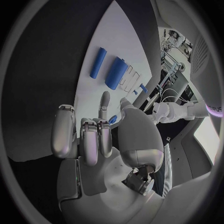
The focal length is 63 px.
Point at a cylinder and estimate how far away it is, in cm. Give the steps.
Location: (116, 73)
Edge pixels: (108, 86), (123, 60)
Apparent span = √((123 − 108)² + (86 − 60)²) = 30 px
Physical span ≈ 5.9 cm
Distance from the camera = focal length × physical span / apparent span = 63 × 5.9 / 30 = 12.4 cm
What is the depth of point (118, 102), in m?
0.288
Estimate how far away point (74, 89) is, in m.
0.122
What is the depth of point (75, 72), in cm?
10.2
